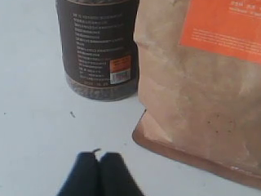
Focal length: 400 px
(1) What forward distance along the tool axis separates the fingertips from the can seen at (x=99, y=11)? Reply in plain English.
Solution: The fingertips would come level with the can seen at (x=99, y=11) after a forward move of 16.8 centimetres.
